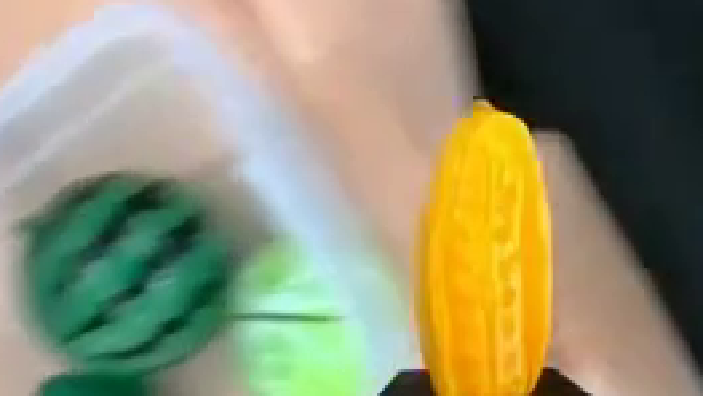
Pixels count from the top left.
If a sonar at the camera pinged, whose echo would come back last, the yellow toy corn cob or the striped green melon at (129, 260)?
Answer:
the striped green melon
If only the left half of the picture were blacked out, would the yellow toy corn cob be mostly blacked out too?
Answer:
no
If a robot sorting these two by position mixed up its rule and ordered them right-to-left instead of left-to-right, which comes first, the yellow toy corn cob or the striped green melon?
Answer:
the yellow toy corn cob
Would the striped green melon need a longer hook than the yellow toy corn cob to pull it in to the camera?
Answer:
yes
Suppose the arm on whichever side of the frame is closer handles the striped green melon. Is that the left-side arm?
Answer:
yes
